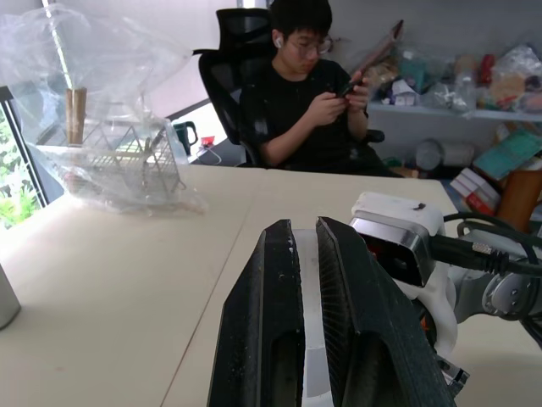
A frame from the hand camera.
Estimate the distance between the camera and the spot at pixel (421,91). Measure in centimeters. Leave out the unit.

147.3

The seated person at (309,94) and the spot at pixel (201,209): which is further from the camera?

seated person at (309,94)

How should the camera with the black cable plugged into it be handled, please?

Please hold it gently by its body, keeping off the lens and not pulling on the cable.

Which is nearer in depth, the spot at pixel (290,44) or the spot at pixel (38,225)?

spot at pixel (38,225)

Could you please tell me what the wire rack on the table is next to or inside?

The wire rack is inside a clear plastic bag on the table.

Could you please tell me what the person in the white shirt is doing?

The person's shirt is actually black, and they are looking at a device held in both hands.

